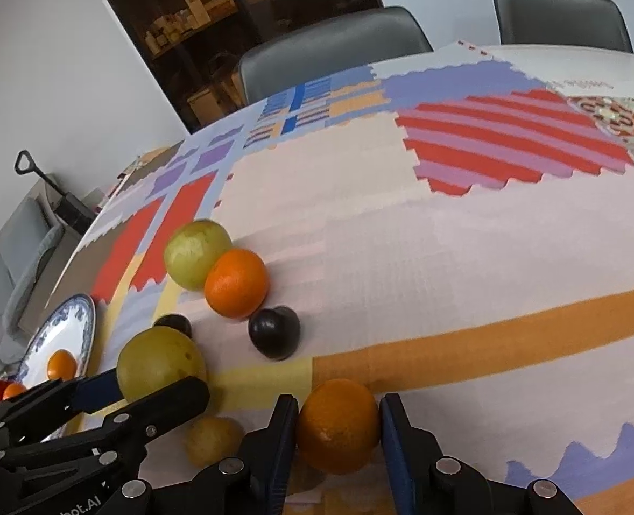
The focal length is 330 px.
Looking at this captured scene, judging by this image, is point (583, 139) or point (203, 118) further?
point (203, 118)

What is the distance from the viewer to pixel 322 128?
0.363m

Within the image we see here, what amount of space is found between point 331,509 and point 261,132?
1.431 feet

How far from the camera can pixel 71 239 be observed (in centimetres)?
172.8

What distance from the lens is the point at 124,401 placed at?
190 mm

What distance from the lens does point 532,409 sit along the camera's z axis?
0.340ft

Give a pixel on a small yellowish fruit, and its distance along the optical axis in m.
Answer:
(212,438), 0.126 m

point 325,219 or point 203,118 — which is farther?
point 203,118

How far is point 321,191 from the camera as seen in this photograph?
0.265 meters

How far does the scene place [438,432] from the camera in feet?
0.374

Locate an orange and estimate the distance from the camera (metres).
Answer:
[337, 425], 0.097 metres

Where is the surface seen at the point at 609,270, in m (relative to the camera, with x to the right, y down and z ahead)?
(0.156, -0.002, 0.127)

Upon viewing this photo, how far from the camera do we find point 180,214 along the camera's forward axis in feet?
1.158

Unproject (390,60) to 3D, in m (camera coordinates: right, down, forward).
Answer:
(0.124, -0.367, 0.520)

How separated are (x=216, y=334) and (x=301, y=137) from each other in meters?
0.253

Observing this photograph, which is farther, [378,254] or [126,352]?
[378,254]

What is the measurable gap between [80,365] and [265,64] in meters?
0.608

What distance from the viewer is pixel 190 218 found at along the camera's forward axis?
0.330m

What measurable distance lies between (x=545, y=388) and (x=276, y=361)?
0.437 feet
